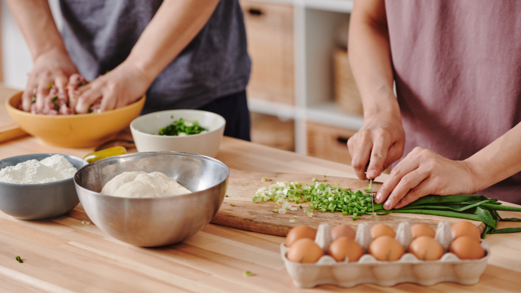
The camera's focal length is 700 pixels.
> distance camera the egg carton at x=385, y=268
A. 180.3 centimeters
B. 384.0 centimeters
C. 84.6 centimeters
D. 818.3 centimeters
C
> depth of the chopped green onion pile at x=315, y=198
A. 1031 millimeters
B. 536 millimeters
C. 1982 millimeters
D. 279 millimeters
A
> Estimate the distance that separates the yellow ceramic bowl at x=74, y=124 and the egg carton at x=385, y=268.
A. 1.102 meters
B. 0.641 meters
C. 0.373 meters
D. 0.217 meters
B
